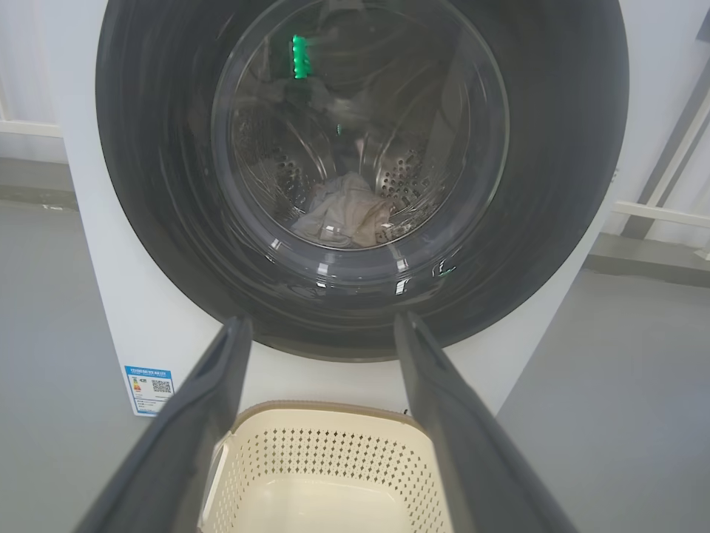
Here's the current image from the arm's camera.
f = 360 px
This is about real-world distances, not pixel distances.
Question: Please compute the straight-line distance between point column 55, row 428 and point column 580, row 62. Round it. Write numbers in words.
Answer: Seventy-seven centimetres.

Question: What distance is point column 665, row 272 from the camera at? Round it. Write numbers in words.
Answer: One hundred twenty-eight centimetres.

Question: What's the depth to point column 491, row 287? Round it. Write numbers in words.
Answer: Thirty-nine centimetres.

Question: How far away from the viewer does point column 55, row 428 sit? Round it. Write numbers in words.
Answer: Fifty centimetres.

